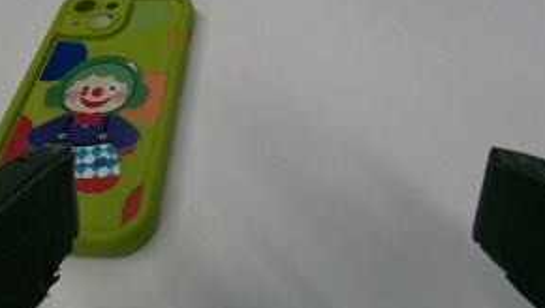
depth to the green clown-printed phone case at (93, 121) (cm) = 17
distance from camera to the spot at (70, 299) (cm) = 14
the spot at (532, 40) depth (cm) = 22
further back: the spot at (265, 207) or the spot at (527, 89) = spot at (527, 89)
